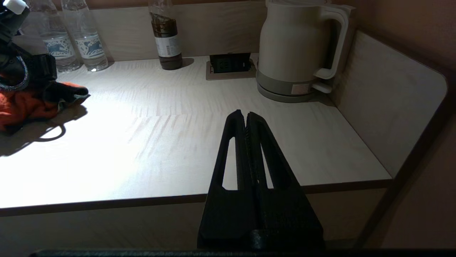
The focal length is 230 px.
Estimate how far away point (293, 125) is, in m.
0.438
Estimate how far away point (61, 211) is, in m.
0.323
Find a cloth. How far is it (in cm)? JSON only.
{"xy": [34, 104], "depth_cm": 45.3}
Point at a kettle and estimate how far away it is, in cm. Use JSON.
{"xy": [292, 73], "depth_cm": 45.5}
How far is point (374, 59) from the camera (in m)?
0.349
